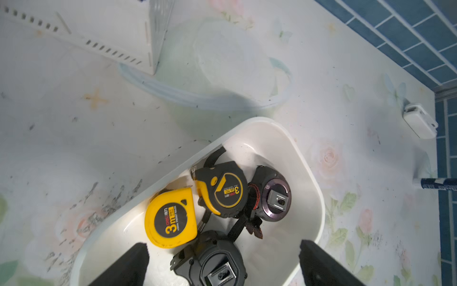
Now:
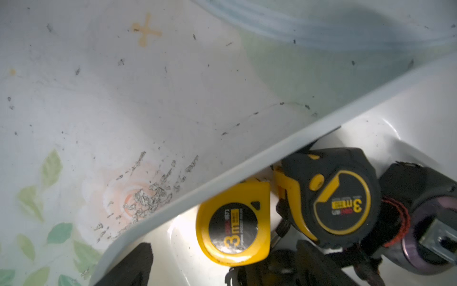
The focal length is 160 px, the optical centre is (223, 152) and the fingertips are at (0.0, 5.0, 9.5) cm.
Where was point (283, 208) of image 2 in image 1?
[202, 202]
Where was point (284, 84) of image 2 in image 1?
[194, 129]
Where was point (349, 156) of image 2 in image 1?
[228, 165]
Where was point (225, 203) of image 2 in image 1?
[163, 204]
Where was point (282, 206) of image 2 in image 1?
[201, 201]
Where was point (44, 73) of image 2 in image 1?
out of view
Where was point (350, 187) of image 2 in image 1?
[231, 181]
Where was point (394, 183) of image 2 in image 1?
[256, 177]
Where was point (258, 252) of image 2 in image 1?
[189, 232]
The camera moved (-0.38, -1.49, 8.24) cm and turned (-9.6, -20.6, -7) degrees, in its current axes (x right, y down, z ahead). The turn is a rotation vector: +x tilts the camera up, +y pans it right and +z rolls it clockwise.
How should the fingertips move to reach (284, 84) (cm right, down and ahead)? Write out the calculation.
Match in image 1: (194, 129)
Lens distortion: small
Corrected for the turn = (194, 129) rotated by (9.6, 20.6, 7) degrees = (257, 100)
Disparity in x = 257 - 284 = -27 px
Pixels from centre = 257 - 223 = 34 px
Depth = (focal length × move right - pixels from centre × move ahead) / disparity = (160 × (-0.38) - 34 × 8.24) / (-27) = (-60.8 - 280.16) / (-27) = -340.96 / (-27) = 12.6 cm
Right of the camera ≈ 4.8 cm
Down from the camera ≈ -5.1 cm
Offset = (right, down, depth) - fingertips = (4.8, -5.1, 12.6) - (0.0, 5.0, 9.5) = (4.8, -10.1, 3.1) cm
Is that point where the fingertips would close? no
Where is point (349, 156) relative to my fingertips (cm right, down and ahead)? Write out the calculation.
Match in image 1: (228, 165)
Lens distortion: small
Corrected for the turn = (228, 165) rotated by (9.6, 20.6, 7) degrees = (289, 142)
Disparity in x = 289 - 349 = -60 px
Pixels from centre = 289 - 223 = 66 px
Depth = (focal length × move right - pixels from centre × move ahead) / disparity = (160 × (-0.38) - 66 × 8.24) / (-60) = (-60.8 - 543.84) / (-60) = -604.64 / (-60) = 10.1 cm
Right of the camera = (x - centre x) × depth / focal length = (349 - 223) × 10.1 / 160 = 8.0 cm
Down from the camera = (y - centre y) × depth / focal length = (156 - 152) × 10.1 / 160 = 0.3 cm
Offset = (right, down, depth) - fingertips = (8.0, 0.3, 10.1) - (0.0, 5.0, 9.5) = (8.0, -4.7, 0.6) cm
Is that point where the fingertips would close? no
